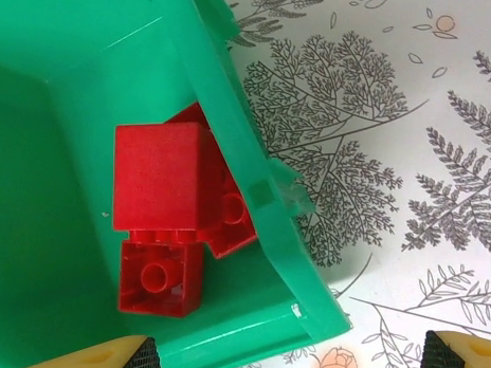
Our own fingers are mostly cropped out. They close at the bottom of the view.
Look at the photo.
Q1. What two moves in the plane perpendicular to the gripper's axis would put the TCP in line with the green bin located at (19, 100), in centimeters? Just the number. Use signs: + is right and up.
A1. -13, 3

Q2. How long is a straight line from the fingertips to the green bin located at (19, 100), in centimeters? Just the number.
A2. 19

